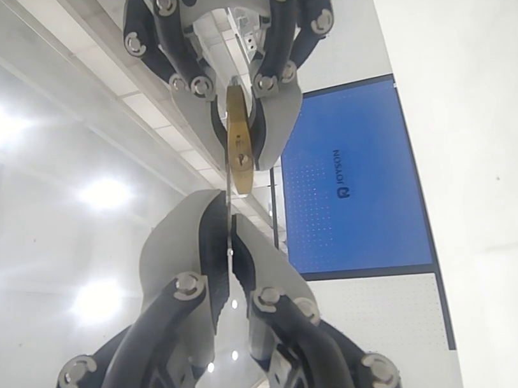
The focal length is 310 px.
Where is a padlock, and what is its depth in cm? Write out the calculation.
Position in the image: (237, 147)
Edge pixels: (231, 85), (245, 195)
Apparent size = sqrt((245 - 231)^2 + (195 - 85)^2) = 111 px
True size ≈ 5.4 cm
Distance = focal length * true size / apparent size = 310 * 5.4 / 111 = 15.1 cm
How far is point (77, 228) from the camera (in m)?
4.538
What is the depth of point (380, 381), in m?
0.070
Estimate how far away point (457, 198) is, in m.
0.346
